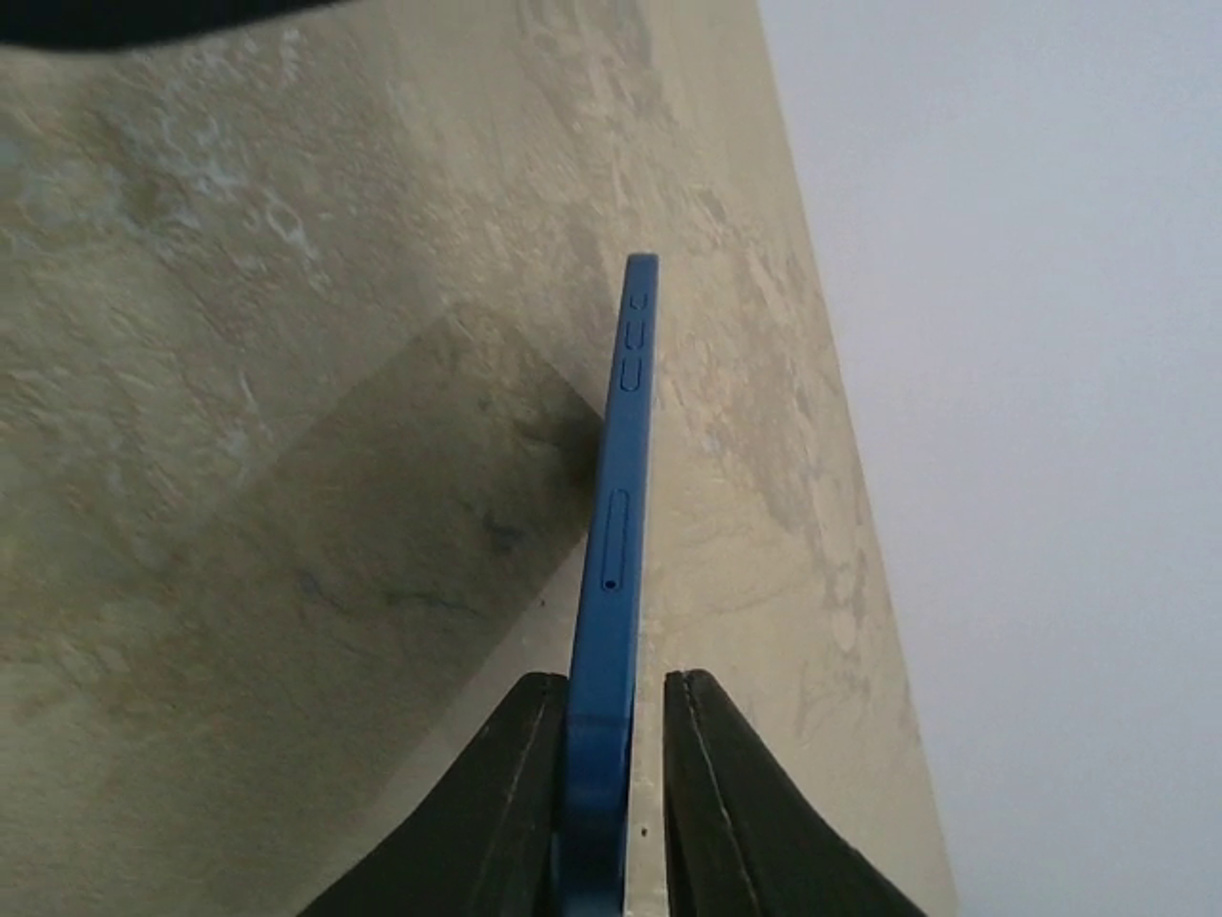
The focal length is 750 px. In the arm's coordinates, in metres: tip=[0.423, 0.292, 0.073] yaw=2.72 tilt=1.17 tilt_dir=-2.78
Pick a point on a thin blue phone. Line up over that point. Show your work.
Thin blue phone: at (592, 845)
Where the gripper would land: (317, 695)
Gap right in the image ≈ -0.017 m (measured in the arm's xy plane; from this camera angle, the point appears right of the landing spot)
Gap up in the image ≈ -0.011 m
Image right, in the arm's axes = (cos(yaw), sin(yaw)) = (cos(2.72), sin(2.72)) = (-0.912, 0.409)
Image up, in the arm's axes = (-sin(yaw), cos(yaw)) = (-0.409, -0.912)
Move = gap right * image right + gap up * image up = -0.017 * (-0.912, 0.409) + (-0.011) * (-0.409, -0.912) = (0.020, 0.003) m
New position = tip + move = (0.423, 0.292) + (0.020, 0.003) = (0.443, 0.295) m
Length of the move = sqrt(0.020^2 + 0.003^2) = 0.02022 m
Already lined up (within 0.02 m)? 0.02022 >= 0.02, so no
